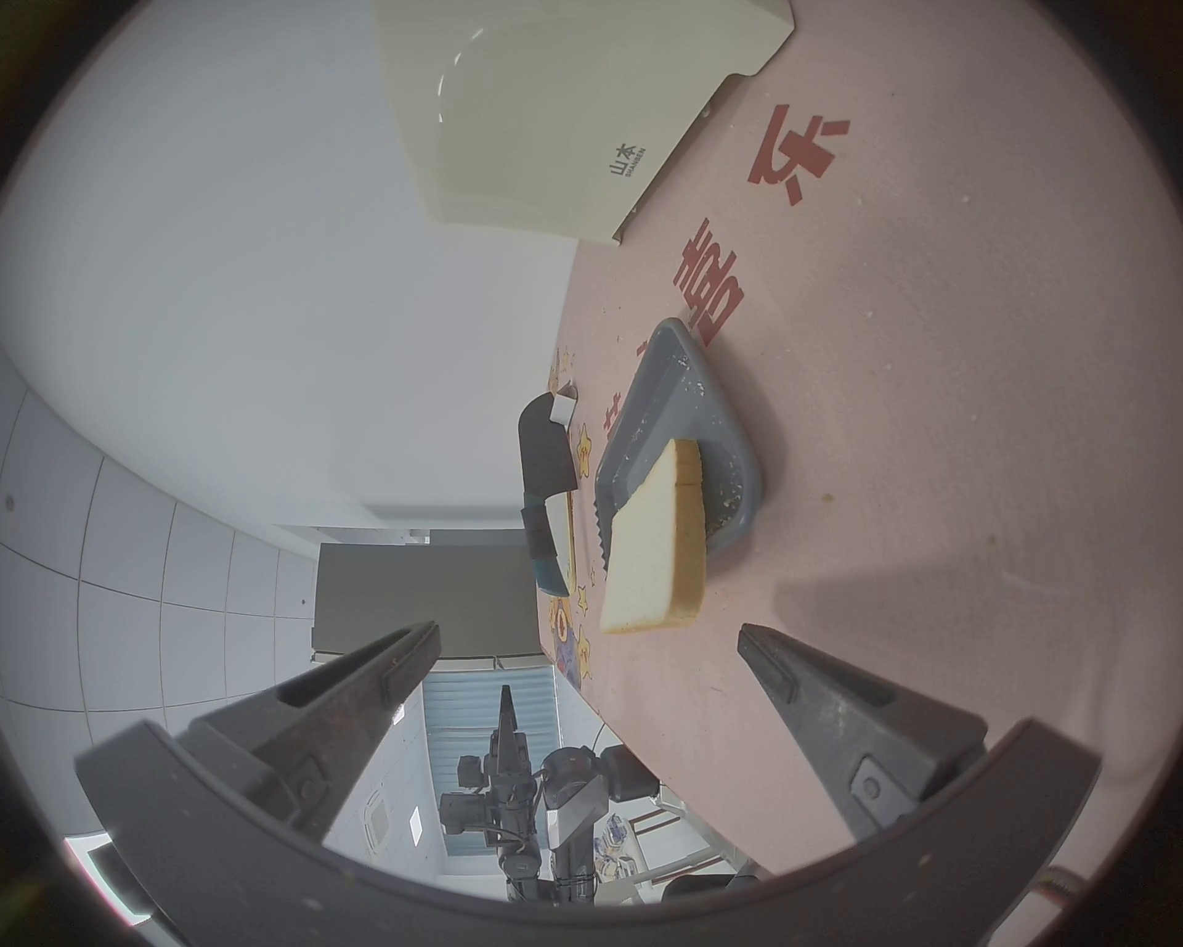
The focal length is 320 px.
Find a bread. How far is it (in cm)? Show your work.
Location: (659, 531)
Edges: (649, 628), (672, 440)
Apparent size = sqrt((672 - 649)^2 + (628 - 440)^2) = 189 px
Actual size: about 7.7 cm
Distance = focal length * actual size / apparent size = 320 * 7.7 / 189 = 13.0 cm
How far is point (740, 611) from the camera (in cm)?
10.4
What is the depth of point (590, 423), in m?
0.317
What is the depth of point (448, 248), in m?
0.388
